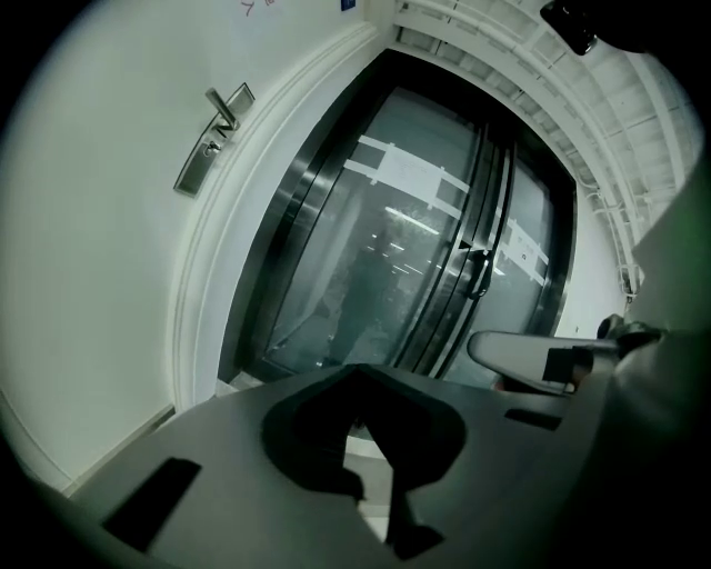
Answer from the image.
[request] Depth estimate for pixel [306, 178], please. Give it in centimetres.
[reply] approximately 67 centimetres
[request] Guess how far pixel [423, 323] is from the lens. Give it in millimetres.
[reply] approximately 746 millimetres
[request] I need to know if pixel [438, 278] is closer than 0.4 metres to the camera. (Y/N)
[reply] N
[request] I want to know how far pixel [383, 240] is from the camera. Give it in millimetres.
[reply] approximately 761 millimetres
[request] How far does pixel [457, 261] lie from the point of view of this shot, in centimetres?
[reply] approximately 76 centimetres
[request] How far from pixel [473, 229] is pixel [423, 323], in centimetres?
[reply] approximately 56 centimetres
